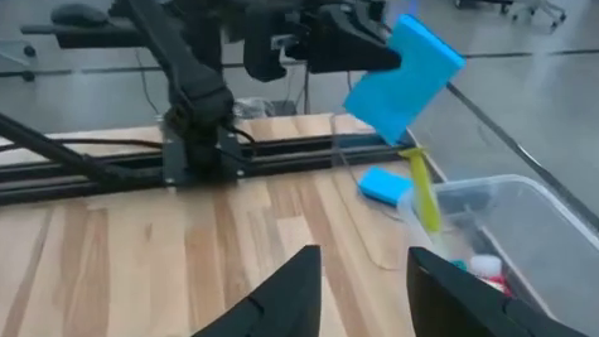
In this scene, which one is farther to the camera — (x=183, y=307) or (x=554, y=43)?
(x=554, y=43)

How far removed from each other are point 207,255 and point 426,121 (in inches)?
89.55

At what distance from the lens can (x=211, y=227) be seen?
593 mm

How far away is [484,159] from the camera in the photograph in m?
2.272

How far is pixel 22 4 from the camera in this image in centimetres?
327.2

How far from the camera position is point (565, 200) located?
2009 mm

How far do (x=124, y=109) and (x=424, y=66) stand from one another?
2.368 meters

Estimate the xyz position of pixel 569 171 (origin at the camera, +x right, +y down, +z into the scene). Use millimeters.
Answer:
(1538, 13, 2211)

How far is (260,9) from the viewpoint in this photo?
37.4 centimetres

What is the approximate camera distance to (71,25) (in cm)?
94.6

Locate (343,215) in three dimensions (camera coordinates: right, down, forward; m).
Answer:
(0.069, 0.073, 0.628)

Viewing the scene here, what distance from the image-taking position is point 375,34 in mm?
363

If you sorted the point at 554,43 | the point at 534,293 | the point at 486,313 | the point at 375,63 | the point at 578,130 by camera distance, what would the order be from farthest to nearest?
the point at 554,43 > the point at 578,130 > the point at 534,293 > the point at 375,63 > the point at 486,313

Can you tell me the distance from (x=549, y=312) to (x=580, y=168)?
7.320 ft

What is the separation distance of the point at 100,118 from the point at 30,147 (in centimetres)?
196.6

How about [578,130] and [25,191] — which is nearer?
[25,191]

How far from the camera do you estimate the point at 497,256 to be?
20.88 inches

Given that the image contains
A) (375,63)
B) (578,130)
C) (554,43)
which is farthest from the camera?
(554,43)

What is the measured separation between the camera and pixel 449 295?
0.241 feet

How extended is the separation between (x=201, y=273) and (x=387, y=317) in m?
0.244

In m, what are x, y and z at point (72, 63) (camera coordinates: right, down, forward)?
(-1.521, -0.699, 2.866)

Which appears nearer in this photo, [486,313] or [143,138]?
[486,313]

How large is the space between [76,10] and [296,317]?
1069 millimetres
